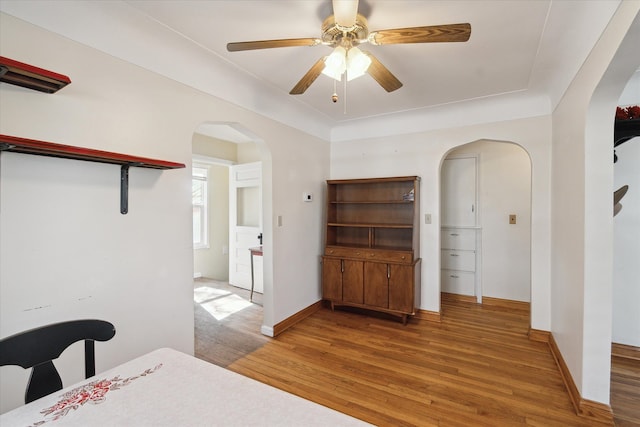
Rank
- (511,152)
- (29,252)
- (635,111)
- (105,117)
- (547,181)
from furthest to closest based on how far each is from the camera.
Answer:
(511,152) → (547,181) → (635,111) → (105,117) → (29,252)

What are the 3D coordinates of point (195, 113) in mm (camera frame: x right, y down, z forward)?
(-984, -790, 2223)

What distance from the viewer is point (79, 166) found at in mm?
1574

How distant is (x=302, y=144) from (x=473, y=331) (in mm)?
2971

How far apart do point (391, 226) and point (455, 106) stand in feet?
5.12

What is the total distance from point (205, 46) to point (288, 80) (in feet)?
2.52

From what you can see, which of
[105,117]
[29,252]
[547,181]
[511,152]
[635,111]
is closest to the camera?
[29,252]

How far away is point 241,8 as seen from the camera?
5.45 ft

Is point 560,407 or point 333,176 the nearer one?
point 560,407

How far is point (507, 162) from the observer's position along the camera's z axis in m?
3.95

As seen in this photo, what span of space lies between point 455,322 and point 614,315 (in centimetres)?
142

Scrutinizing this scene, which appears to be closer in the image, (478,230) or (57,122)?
(57,122)

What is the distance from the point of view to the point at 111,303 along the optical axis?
1.71 metres

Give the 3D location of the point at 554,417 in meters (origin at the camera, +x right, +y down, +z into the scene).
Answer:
(1.57, 1.37, 1.88)

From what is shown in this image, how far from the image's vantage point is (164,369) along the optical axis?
1172 mm

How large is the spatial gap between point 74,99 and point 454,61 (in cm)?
261

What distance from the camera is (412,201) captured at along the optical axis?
11.4ft

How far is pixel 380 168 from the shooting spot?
3.85 m

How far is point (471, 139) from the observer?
3293mm

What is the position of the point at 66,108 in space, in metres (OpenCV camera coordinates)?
(-1.37, -0.57, 1.52)

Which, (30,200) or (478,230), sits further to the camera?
(478,230)

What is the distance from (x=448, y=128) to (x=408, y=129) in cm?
47

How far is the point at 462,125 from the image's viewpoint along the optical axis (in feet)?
10.9
